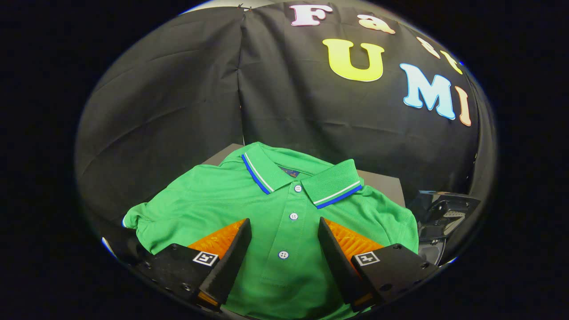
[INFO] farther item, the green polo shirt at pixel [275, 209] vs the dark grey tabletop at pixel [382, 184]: The dark grey tabletop.
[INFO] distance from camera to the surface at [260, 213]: 15.4 centimeters.
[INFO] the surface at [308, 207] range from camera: 16.3 centimeters.
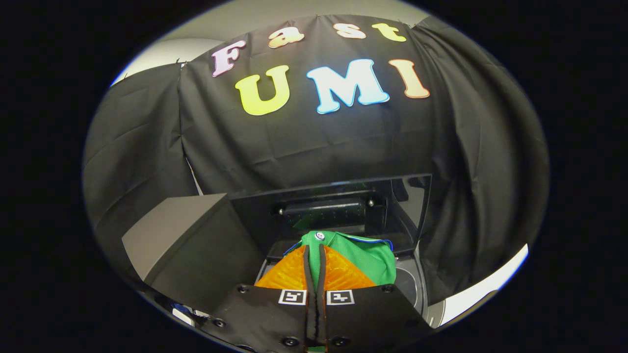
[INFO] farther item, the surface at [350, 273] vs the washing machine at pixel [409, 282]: The washing machine at pixel [409, 282].
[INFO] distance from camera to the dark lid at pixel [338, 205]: 23.3 centimeters.
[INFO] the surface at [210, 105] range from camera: 70.2 centimeters.
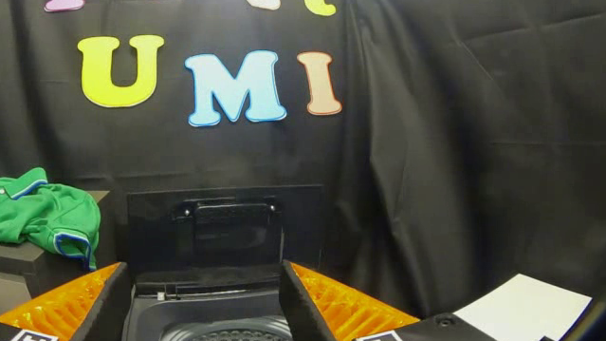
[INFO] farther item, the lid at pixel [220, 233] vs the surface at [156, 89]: The surface at [156, 89].
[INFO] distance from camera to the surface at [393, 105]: 121.1 centimeters.
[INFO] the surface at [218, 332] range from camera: 53.8 centimeters.
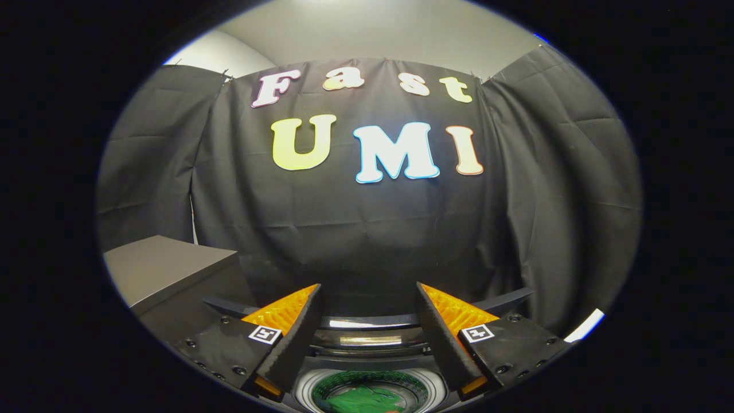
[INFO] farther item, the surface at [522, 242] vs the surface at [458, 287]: The surface at [458, 287].
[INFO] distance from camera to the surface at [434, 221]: 77.9 centimeters.
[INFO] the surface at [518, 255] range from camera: 62.9 centimeters.
